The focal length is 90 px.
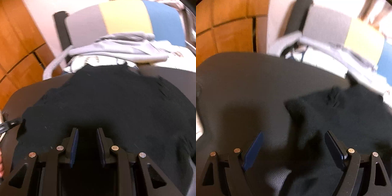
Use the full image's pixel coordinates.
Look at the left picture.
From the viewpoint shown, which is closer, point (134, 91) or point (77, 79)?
point (134, 91)

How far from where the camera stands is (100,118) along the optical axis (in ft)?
0.55

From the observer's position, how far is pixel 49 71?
578 mm

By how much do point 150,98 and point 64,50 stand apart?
85.4cm

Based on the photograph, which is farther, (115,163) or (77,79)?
(77,79)

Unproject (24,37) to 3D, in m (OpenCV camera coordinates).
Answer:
(-0.868, -0.799, 0.703)

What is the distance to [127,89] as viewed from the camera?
0.656 feet

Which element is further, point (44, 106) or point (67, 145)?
point (44, 106)

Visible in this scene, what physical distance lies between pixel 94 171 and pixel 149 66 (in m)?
0.32

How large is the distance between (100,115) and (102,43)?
60.8 cm

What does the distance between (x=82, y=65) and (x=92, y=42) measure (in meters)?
0.33

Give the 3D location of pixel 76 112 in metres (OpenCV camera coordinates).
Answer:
(-0.046, 0.030, 0.192)

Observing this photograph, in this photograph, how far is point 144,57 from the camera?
1.535ft

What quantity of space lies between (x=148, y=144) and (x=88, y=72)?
24.9 centimetres

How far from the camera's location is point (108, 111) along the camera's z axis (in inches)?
6.84

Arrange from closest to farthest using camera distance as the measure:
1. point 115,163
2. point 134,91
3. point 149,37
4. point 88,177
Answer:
point 115,163
point 88,177
point 134,91
point 149,37

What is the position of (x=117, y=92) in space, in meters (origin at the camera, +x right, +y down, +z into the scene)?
(0.043, -0.012, 0.201)

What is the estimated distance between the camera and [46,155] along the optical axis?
0.208 ft

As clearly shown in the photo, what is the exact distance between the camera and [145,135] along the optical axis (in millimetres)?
126

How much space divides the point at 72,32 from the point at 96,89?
845 millimetres

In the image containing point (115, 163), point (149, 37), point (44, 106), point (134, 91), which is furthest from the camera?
point (149, 37)

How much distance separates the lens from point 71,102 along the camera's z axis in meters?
0.22

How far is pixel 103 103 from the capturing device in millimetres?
190
